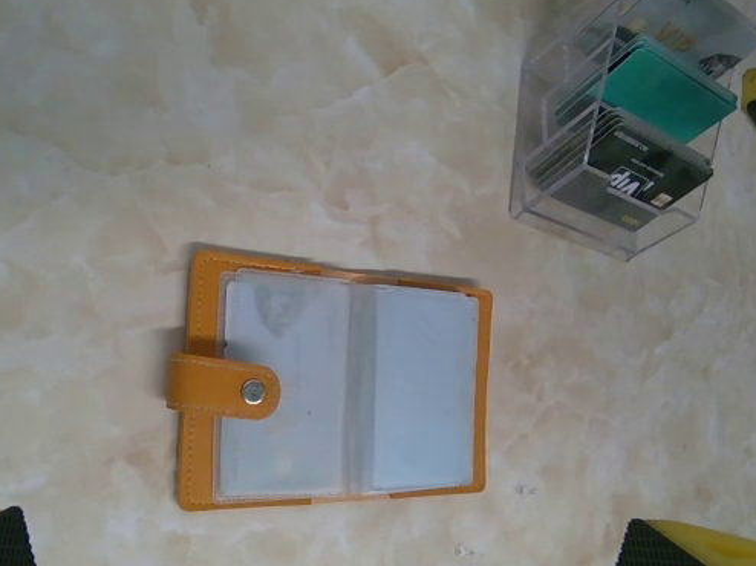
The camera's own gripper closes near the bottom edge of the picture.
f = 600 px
- the teal credit card lateral displacement from the fingertips: Right by 7.1 inches.
- gripper proximity winner the card holder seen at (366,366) vs the round metal snap: The round metal snap.
- vertical error from the tool axis to the teal credit card, wrist view: Up by 1.8 inches.
- TCP advance needed to reach the teal credit card: 10.7 inches.
